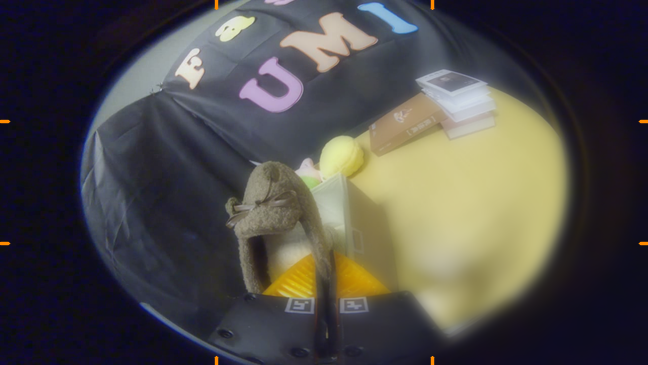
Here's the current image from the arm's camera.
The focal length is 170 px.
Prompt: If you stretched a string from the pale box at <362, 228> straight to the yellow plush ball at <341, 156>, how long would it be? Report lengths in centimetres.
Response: 31.6 centimetres

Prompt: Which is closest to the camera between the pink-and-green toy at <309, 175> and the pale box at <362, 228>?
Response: The pale box

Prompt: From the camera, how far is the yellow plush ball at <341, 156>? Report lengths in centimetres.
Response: 49.5 centimetres

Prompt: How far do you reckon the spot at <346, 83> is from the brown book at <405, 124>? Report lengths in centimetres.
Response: 43.4 centimetres

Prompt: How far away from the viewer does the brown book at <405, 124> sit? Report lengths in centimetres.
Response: 42.7 centimetres

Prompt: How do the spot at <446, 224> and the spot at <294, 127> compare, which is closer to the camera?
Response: The spot at <446, 224>

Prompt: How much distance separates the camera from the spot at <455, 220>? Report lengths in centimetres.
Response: 24.9 centimetres

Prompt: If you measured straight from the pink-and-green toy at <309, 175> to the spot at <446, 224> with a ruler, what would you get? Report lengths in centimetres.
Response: 46.0 centimetres

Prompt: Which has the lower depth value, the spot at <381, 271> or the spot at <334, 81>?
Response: The spot at <381, 271>

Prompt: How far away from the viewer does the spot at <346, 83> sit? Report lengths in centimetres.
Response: 63.5 centimetres

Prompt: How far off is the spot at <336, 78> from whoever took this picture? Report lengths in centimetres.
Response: 61.5 centimetres

